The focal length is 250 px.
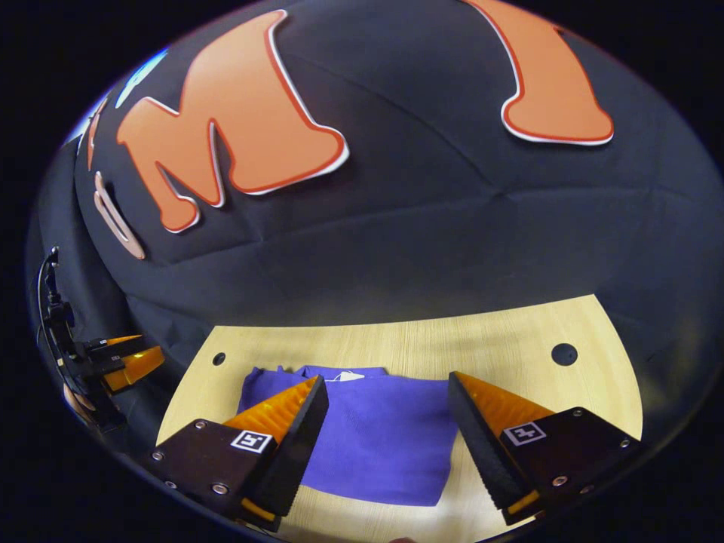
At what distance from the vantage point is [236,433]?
63 mm

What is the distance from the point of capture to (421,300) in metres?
0.449

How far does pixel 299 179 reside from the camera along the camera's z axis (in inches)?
10.53

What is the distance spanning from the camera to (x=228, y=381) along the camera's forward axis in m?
0.509

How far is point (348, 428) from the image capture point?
12.97 inches

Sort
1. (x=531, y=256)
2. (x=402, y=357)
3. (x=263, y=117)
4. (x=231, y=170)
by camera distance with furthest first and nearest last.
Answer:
(x=402, y=357), (x=531, y=256), (x=231, y=170), (x=263, y=117)

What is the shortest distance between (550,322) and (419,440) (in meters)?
0.359

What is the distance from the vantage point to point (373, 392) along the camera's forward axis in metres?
0.378

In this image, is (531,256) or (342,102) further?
(531,256)

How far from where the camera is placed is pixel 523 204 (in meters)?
0.248

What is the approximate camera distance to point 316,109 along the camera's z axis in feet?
0.640

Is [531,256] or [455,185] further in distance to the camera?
[531,256]

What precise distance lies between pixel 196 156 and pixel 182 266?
1.117 ft

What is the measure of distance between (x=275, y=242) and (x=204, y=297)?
0.377m

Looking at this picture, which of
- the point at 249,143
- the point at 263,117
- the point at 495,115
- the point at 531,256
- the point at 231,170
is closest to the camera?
the point at 495,115

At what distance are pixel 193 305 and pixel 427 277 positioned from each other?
2.251 feet

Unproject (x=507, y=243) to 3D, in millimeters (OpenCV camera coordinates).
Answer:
(210, -49, 305)

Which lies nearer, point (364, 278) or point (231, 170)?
point (231, 170)

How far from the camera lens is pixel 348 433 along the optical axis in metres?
0.321

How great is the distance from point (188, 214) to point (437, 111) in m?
0.401

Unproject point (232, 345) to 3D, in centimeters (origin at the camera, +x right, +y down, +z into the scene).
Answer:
(-40.3, 25.1, 64.1)

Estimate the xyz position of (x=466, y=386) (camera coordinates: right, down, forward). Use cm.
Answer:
(5.6, 7.1, 11.0)

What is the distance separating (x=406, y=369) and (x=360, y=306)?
0.170 meters
